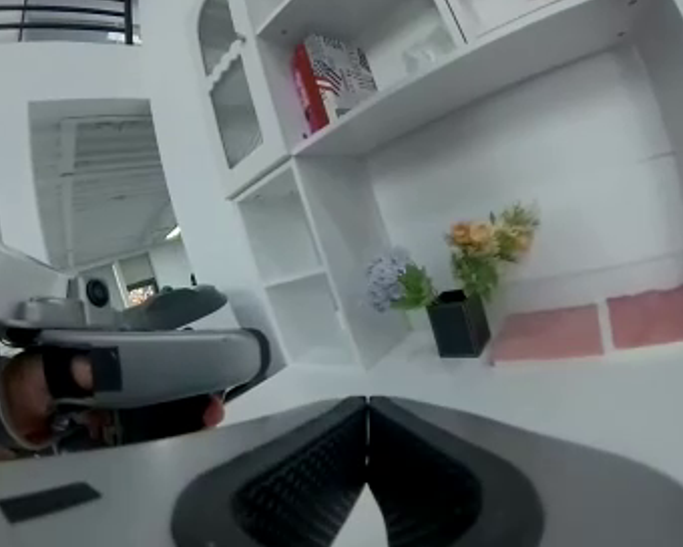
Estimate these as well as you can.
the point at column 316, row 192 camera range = 63.0 cm.
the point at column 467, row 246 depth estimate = 46.0 cm.
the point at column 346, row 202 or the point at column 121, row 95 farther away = The point at column 121, row 95.
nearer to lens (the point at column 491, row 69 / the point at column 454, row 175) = The point at column 491, row 69.
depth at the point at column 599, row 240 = 46.3 cm.
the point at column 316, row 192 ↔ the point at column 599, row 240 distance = 58.9 cm.
